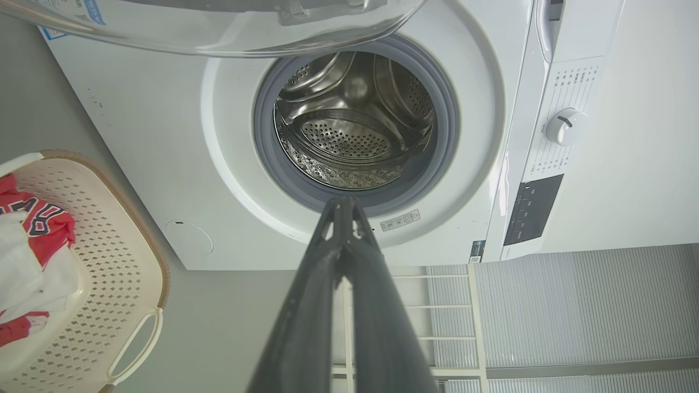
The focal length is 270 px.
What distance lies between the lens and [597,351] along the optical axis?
154.3 cm

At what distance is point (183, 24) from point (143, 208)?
1.372 feet

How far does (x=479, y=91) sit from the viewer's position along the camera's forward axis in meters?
0.407

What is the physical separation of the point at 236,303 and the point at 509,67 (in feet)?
3.326

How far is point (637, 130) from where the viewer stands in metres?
0.444

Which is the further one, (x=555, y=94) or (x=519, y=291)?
(x=519, y=291)

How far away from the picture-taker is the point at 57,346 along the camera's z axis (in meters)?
0.376

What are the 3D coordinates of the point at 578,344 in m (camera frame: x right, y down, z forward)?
(1.449, 0.974, 1.604)

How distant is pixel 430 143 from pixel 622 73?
307 mm

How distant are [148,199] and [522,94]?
28.14 inches

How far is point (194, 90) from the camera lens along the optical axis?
1.368ft

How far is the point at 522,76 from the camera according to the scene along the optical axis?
1.256ft

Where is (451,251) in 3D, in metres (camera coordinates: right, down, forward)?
(0.224, 0.134, 0.572)

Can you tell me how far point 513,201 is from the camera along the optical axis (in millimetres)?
502

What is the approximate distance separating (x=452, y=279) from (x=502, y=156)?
5.871ft

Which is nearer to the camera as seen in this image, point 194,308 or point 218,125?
point 218,125

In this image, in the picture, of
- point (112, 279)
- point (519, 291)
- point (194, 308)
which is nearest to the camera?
point (112, 279)

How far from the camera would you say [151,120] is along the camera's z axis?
1.478 feet

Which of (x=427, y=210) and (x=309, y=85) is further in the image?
(x=309, y=85)

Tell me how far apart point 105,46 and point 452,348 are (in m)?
2.274

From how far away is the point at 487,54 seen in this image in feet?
1.224

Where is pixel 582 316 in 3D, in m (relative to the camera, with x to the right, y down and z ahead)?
(1.491, 0.807, 1.628)

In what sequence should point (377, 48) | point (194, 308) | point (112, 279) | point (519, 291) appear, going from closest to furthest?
point (377, 48)
point (112, 279)
point (194, 308)
point (519, 291)
